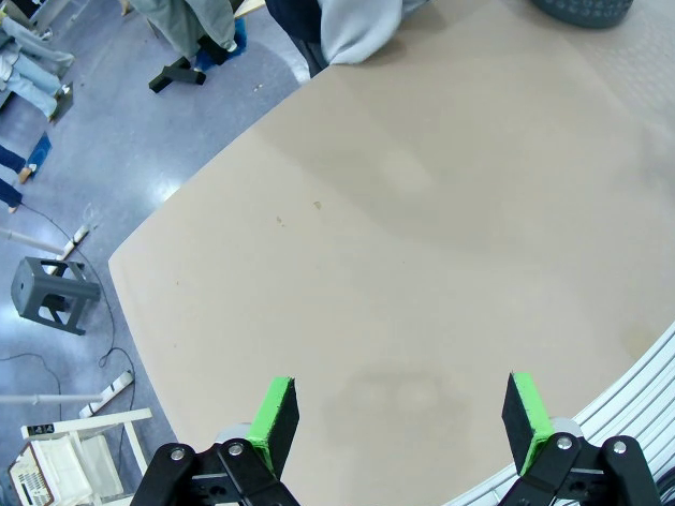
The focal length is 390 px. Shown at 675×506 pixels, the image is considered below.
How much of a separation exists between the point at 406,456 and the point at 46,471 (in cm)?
140.2

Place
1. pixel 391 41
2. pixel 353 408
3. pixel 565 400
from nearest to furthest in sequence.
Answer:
pixel 565 400
pixel 353 408
pixel 391 41

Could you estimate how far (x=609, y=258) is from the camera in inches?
14.91

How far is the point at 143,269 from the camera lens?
0.592 m

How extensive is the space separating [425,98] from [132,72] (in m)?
2.361

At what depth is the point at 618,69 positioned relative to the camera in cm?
41.0

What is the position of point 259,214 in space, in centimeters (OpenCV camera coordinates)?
(-11.1, -5.4, 53.9)

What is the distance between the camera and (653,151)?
1.238 ft

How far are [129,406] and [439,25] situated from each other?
1898 mm

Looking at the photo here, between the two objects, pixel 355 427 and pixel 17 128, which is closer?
pixel 355 427

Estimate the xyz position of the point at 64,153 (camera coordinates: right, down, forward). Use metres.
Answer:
(-1.889, -0.696, 2.161)

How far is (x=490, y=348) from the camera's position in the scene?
0.405m

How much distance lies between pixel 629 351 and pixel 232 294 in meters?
0.519

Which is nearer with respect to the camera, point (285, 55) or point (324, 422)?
point (324, 422)

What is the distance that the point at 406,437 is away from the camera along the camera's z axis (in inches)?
16.23

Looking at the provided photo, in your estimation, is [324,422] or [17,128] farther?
[17,128]

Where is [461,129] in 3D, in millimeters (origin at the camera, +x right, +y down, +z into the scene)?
(162, -161, 469)

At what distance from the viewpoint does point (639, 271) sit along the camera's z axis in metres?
0.362

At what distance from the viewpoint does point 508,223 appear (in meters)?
0.428

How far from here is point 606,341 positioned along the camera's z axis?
0.360 m

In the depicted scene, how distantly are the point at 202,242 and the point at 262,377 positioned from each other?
22.2 cm

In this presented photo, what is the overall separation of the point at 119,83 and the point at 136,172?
839 millimetres

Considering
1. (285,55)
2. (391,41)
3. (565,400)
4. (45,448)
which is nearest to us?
(565,400)
